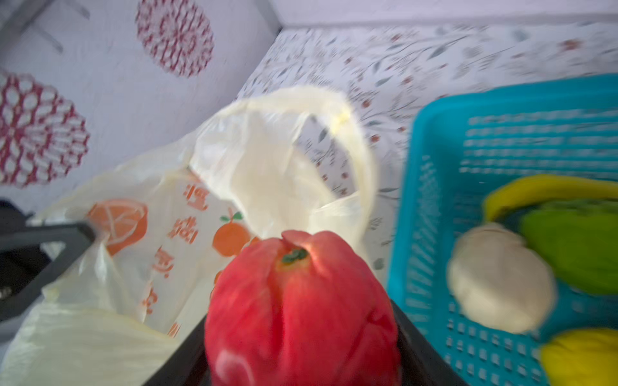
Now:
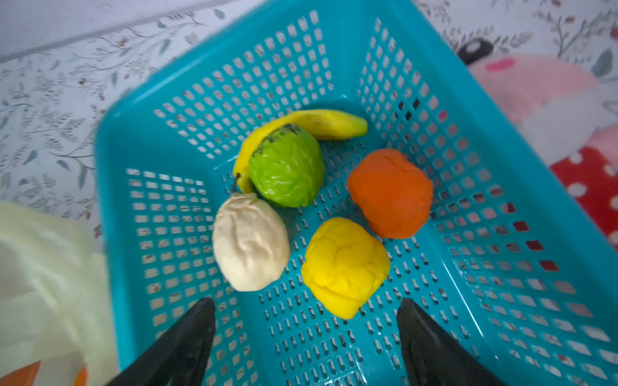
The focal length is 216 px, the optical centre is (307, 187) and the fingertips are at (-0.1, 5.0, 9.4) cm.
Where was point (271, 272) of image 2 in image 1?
[517, 324]
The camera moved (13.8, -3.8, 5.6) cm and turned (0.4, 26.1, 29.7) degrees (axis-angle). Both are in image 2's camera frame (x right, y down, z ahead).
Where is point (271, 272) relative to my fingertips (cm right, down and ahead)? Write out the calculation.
Same point in image 1: (517, 324)
Lens distortion: small
Without the rotation = (517, 324) rotated by (-0.4, -26.1, -29.7) degrees = (407, 220)
Shift in x = 407 - 271 = 136 px
Pixels from centre = 407 - 307 = 100 px
Depth = (focal length * move right - pixels from centre * move ahead) / shift = (216 * 13.8 - 100 * 5.6) / 136 = (2980.8 - 560) / 136 = 2420.8 / 136 = 17.8 cm
Right of the camera ≈ -3.0 cm
Down from the camera ≈ 6.6 cm
From the fingertips = (right, down, depth) - fingertips = (-3.0, 6.6, 17.8) - (-0.1, 5.0, 9.4) = (-2.9, 1.6, 8.4) cm
If I closed now, would that point be between the fingertips? no
